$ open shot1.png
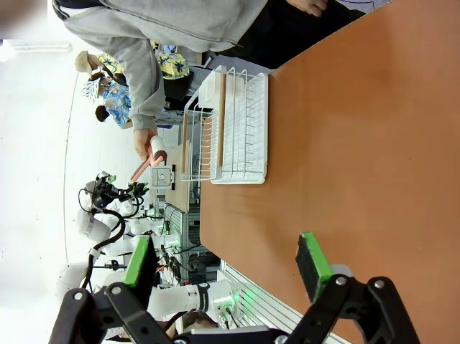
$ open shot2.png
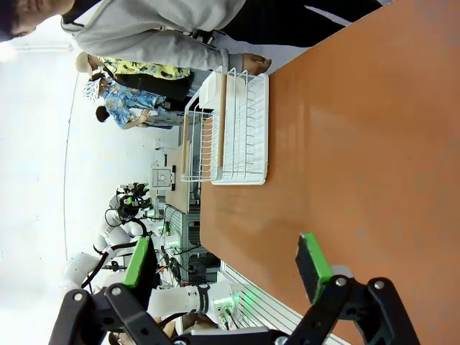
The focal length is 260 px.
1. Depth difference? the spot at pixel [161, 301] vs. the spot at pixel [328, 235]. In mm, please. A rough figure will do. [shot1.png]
357
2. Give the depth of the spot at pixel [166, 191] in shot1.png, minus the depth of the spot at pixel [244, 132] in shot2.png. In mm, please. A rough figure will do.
1621
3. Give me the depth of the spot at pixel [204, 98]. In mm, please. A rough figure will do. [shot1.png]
764
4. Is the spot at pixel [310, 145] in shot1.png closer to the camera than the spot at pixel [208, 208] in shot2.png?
Yes.
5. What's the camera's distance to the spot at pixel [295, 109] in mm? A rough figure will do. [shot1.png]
603
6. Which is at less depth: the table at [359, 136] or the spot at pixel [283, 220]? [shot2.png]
table at [359, 136]
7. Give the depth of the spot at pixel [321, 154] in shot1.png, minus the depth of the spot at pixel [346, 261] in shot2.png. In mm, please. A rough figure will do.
87
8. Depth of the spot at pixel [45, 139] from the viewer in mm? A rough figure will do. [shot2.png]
2992
